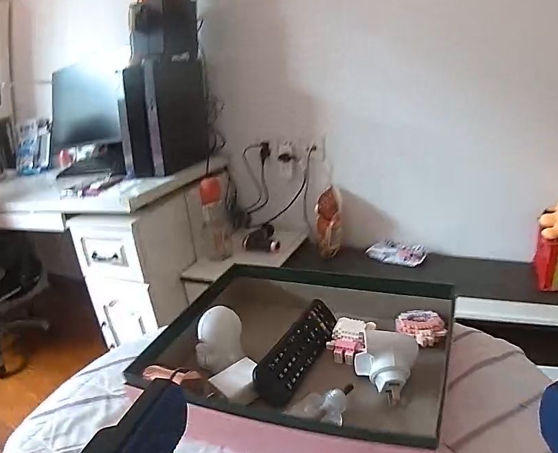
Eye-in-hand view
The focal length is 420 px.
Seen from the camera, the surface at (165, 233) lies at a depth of 49.9in.
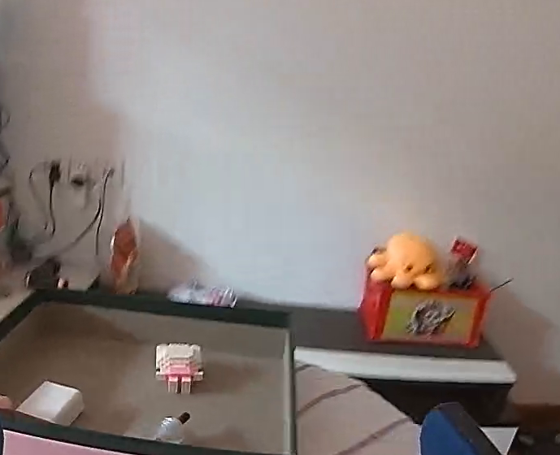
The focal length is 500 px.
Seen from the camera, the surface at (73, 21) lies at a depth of 51.4in.
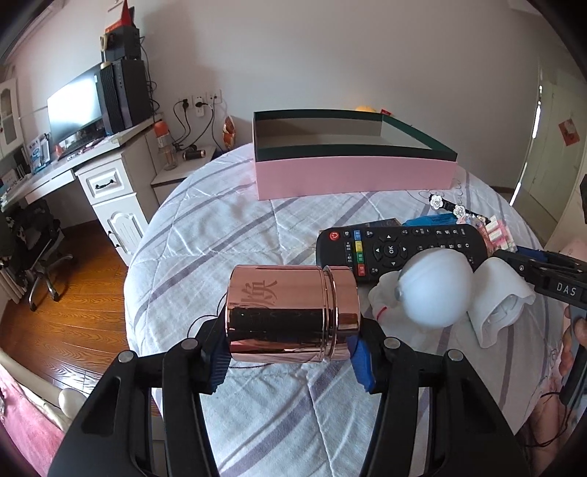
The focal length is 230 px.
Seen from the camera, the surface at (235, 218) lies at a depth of 8.6in.
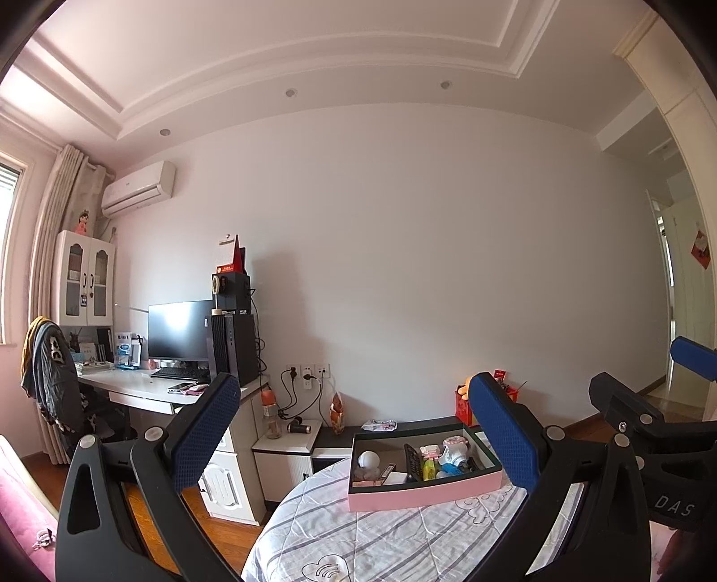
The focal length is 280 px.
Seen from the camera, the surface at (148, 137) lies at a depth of 61.0in.
